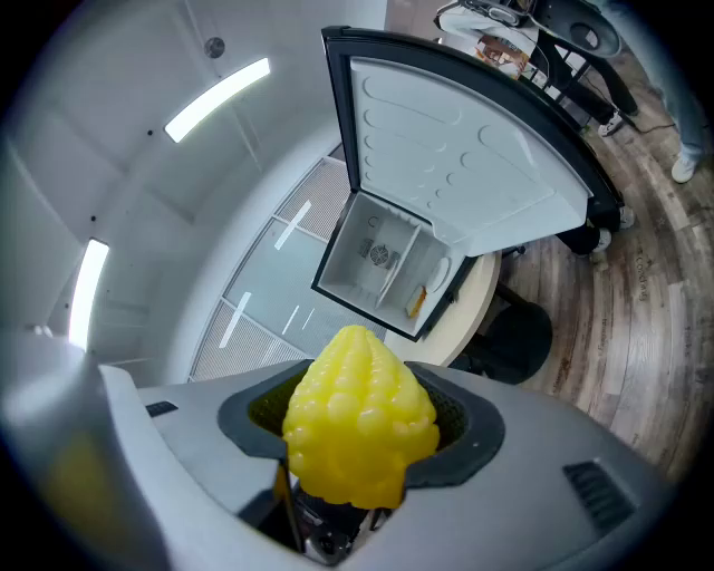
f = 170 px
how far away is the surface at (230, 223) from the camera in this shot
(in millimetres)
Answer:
1788mm, roughly.
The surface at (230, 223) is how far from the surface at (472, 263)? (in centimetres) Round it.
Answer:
~248cm
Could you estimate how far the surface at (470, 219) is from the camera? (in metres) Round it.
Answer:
Its depth is about 0.33m.
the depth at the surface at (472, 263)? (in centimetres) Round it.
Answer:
About 51cm from the camera.
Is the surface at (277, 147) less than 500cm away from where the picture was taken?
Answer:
Yes.
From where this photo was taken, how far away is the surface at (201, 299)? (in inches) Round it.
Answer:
I'd say 62in.
